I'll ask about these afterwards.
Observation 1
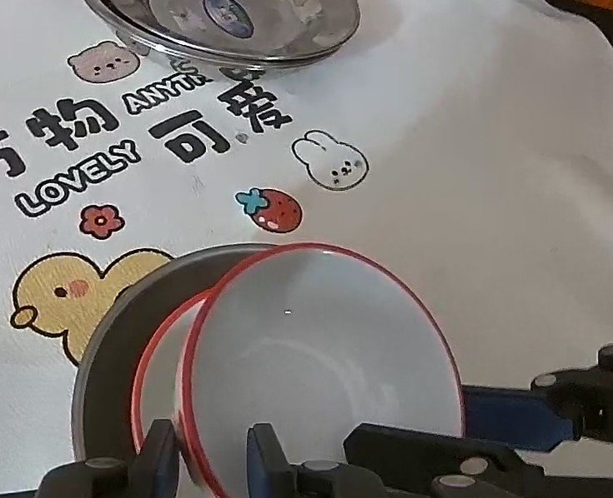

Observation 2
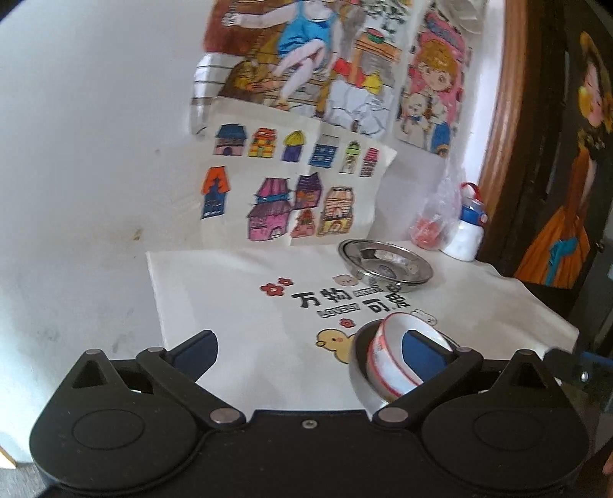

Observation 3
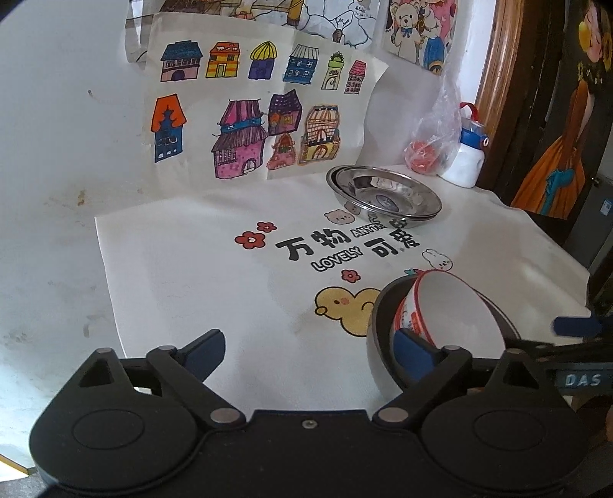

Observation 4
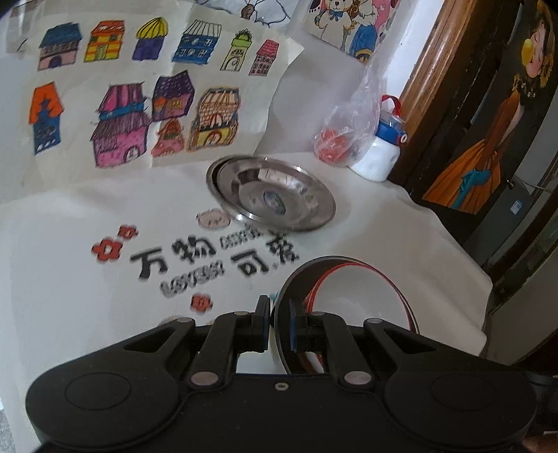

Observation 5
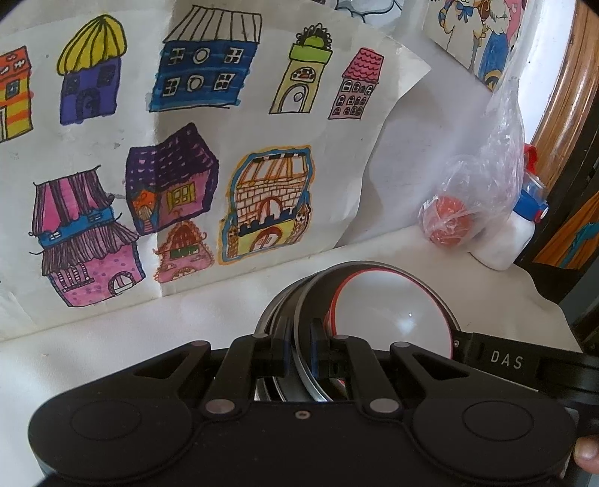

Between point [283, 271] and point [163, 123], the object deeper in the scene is point [283, 271].
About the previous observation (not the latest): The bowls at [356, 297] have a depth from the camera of 18 centimeters.
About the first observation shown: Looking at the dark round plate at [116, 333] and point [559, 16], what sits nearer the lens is the dark round plate at [116, 333].
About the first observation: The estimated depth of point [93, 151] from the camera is 28 centimeters.
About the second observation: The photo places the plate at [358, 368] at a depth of 21 centimeters.
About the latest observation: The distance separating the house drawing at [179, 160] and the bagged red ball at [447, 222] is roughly 32 centimeters.
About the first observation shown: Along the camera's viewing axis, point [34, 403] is 20 centimeters out.
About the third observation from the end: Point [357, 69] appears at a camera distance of 39 centimeters.
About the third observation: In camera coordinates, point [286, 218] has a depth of 34 centimeters.
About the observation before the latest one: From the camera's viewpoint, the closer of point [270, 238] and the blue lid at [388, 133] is point [270, 238].
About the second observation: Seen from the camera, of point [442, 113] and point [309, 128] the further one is point [442, 113].
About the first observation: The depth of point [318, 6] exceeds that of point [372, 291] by 19 centimeters.
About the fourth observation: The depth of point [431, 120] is 59 centimeters.
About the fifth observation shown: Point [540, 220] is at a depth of 30 centimeters.
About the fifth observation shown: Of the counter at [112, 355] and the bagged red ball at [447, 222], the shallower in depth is the counter.
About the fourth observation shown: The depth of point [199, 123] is 34 centimeters.
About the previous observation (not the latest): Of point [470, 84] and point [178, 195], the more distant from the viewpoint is point [470, 84].
